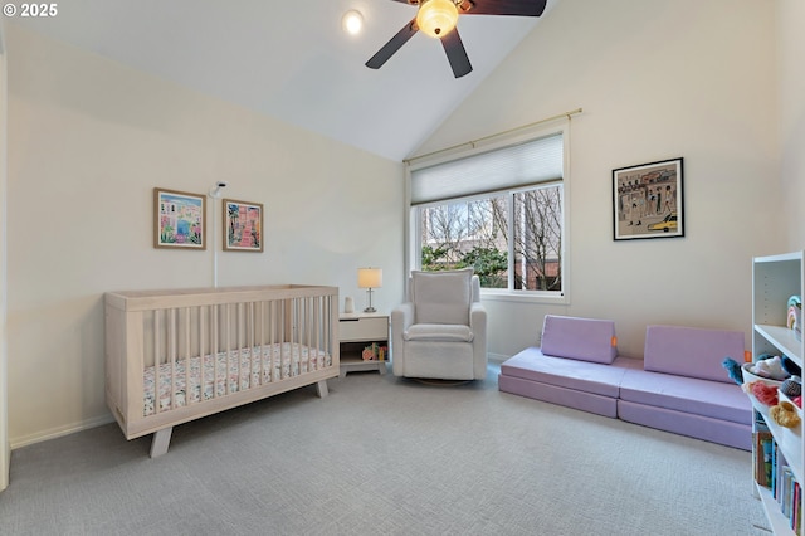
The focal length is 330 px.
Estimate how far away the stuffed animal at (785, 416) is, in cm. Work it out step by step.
Edges: (770, 414), (798, 414)
Actual size ≈ 9.5 cm
Size in pixels = 798 − 770 = 28 px
Distance = focal length × actual size / size in pixels = 330 × 9.5 / 28 = 112.0 cm
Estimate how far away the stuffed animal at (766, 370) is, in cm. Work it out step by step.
Edges: (749, 369), (785, 370)
Actual size ≈ 14.9 cm
Size in pixels = √((785 − 749)² + (370 − 369)²) = 36 px
Distance = focal length × actual size / size in pixels = 330 × 14.9 / 36 = 136.6 cm
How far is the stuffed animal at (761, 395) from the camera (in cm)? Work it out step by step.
Edges: (748, 388), (778, 397)
Actual size ≈ 12.2 cm
Size in pixels = √((778 − 748)² + (397 − 388)²) = 31 px
Distance = focal length × actual size / size in pixels = 330 × 12.2 / 31 = 129.9 cm
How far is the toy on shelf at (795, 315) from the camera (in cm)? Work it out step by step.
Edges: (796, 295), (796, 338)
Actual size ≈ 17.2 cm
Size in pixels = 338 − 295 = 43 px
Distance = focal length × actual size / size in pixels = 330 × 17.2 / 43 = 132.0 cm
